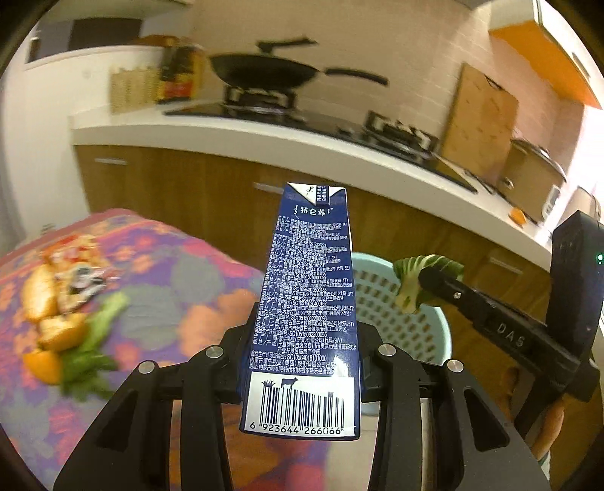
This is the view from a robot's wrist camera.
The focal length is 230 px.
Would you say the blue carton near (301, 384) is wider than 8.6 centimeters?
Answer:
No
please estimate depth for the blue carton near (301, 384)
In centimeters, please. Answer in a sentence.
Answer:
The camera is separated from the blue carton near (301, 384) by 6.9 centimeters.
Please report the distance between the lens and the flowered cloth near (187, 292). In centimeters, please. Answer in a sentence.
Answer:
In this image, the depth of the flowered cloth near (187, 292) is roughly 20.7 centimeters.
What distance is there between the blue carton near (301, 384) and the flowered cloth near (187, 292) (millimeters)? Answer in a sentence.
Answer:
The direct distance between the blue carton near (301, 384) and the flowered cloth near (187, 292) works out to 178 millimeters.
